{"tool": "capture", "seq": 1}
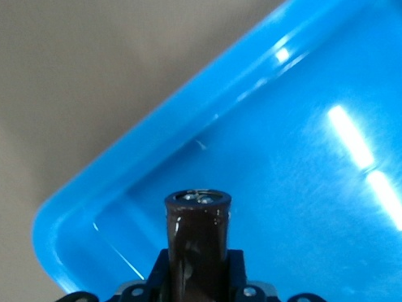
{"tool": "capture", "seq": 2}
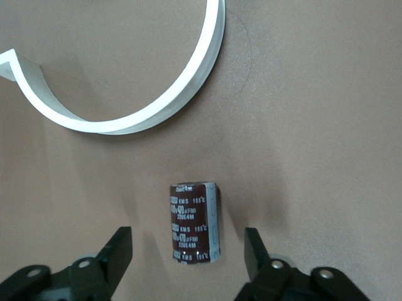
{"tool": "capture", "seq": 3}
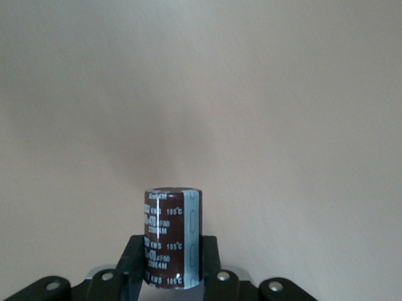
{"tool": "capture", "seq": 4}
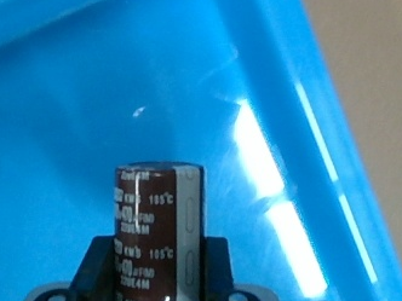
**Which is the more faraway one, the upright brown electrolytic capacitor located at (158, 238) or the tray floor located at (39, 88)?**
tray floor

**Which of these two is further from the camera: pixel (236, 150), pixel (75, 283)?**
pixel (236, 150)

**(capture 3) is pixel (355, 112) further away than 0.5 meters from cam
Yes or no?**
no

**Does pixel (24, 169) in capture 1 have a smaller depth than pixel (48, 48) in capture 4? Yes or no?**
no

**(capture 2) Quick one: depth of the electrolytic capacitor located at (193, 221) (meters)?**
0.137

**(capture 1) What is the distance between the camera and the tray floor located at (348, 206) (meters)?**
0.180

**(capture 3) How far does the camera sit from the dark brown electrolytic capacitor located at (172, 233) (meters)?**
0.137

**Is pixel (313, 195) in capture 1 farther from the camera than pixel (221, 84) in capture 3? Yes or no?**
no

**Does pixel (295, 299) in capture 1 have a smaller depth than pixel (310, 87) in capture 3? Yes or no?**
yes

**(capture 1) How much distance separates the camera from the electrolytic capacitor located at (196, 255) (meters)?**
0.129

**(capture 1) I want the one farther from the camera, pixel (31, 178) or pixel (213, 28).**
pixel (31, 178)

